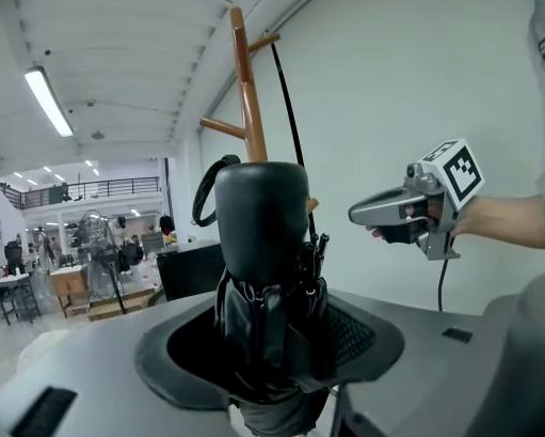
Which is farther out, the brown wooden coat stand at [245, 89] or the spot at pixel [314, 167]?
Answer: The spot at pixel [314, 167].
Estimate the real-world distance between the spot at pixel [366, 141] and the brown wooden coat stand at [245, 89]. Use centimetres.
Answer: 62.2 centimeters.
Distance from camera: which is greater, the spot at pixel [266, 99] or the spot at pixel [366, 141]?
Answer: The spot at pixel [266, 99].
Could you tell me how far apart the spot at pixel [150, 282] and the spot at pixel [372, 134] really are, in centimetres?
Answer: 330.7 centimeters.
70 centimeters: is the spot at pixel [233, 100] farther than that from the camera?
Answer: Yes.
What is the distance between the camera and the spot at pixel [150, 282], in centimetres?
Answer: 223.7 centimeters.
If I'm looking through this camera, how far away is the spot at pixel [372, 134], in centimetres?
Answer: 59.2 centimeters.
